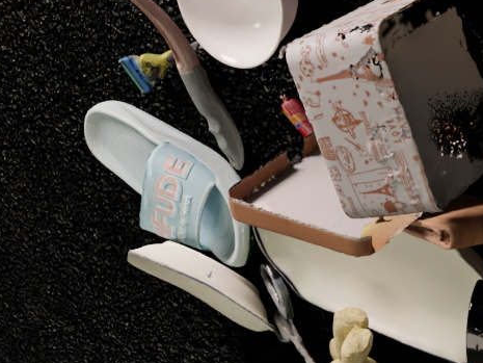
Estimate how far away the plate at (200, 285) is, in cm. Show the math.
Edge pixels: (130, 250), (272, 329)
True size across the view ≈ 16.6 cm
Size in pixels = √((272 - 130)² + (329 - 250)²) = 162 px
Focal length ≈ 950 px
Depth = focal length × true size / size in pixels = 950 × 16.6 / 162 = 97.3 cm
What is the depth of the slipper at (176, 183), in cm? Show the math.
Edge pixels: (85, 139), (248, 227)
True size across the view ≈ 19.0 cm
Size in pixels = √((248 - 85)² + (227 - 139)²) = 185 px
Depth = focal length × true size / size in pixels = 950 × 19.0 / 185 = 97.6 cm
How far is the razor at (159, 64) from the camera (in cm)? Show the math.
Edge pixels: (137, 87), (197, 42)
True size across the view ≈ 7.3 cm
Size in pixels = √((197 - 137)² + (87 - 42)²) = 75 px
Depth = focal length × true size / size in pixels = 950 × 7.3 / 75 = 92.5 cm
